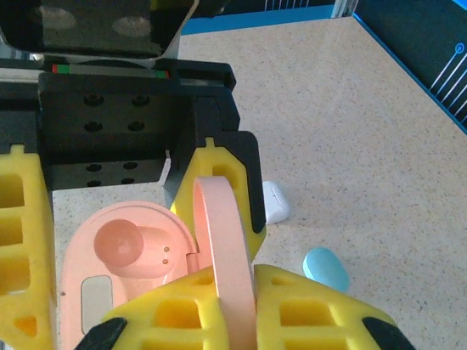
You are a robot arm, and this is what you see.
<question>After a horizontal flip of the image, would the pale blue earbud at (326, 268) sit on the left side of the raised lid?</question>
<answer>yes</answer>
<question>The raised lid is not as close as the pale blue earbud at (326, 268) to which side edge of the photo, right or left?</question>
<answer>right</answer>
<question>With +z pointing forward from the camera, does the pale blue earbud at (326, 268) have the greater z coordinate compared with the raised lid?</question>
<answer>yes</answer>
<question>If the gripper always grabs whichever remaining object is closest to the camera, would it grab the raised lid later than the white earbud at (275, 200)?</question>
<answer>no</answer>
<question>Cutting away the image from the bottom up, is the pale blue earbud at (326, 268) gone before the white earbud at (275, 200)?</question>
<answer>yes</answer>
<question>In a top-to-bottom list of what's in the photo, would the pale blue earbud at (326, 268) be placed after the white earbud at (275, 200)?</question>
<answer>yes</answer>
